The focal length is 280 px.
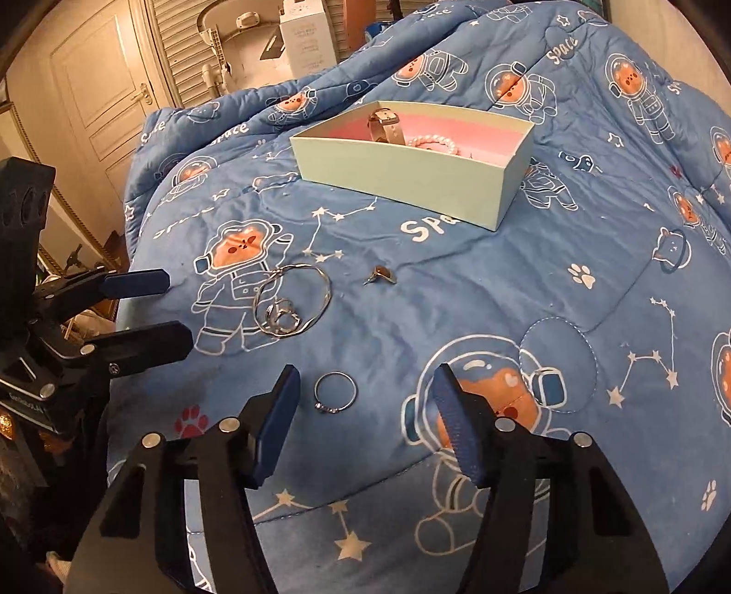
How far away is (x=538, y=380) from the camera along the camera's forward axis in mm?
115

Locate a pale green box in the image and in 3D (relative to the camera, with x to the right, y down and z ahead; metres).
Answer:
(403, 169), at (0.028, -0.092, 0.190)

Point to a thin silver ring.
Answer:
(335,392)

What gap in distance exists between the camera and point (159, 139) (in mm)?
322

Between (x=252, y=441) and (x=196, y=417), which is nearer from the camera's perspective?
(x=252, y=441)

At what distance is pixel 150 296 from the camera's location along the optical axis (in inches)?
7.10

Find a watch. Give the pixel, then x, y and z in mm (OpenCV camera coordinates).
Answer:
[387, 125], at (21, -159, 229)

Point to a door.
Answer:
[100, 86]

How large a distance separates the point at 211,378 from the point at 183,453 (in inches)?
2.94

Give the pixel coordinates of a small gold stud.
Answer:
[380,275]

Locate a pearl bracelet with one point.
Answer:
[435, 144]

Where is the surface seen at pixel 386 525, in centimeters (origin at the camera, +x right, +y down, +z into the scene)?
(0.8, 9.0, 8.4)

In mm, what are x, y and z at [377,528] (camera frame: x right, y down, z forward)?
(5, 91, 84)

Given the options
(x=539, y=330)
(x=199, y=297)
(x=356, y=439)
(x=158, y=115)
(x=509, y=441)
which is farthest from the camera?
(x=158, y=115)

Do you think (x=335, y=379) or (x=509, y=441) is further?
(x=335, y=379)

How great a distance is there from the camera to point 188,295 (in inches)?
6.89

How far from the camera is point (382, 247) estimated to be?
181mm

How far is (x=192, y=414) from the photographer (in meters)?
0.115

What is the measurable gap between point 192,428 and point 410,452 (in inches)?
4.12

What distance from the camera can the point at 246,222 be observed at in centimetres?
22.5

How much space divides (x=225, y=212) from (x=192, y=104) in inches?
57.46

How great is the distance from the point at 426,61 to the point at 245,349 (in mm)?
419

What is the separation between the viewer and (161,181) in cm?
36.1
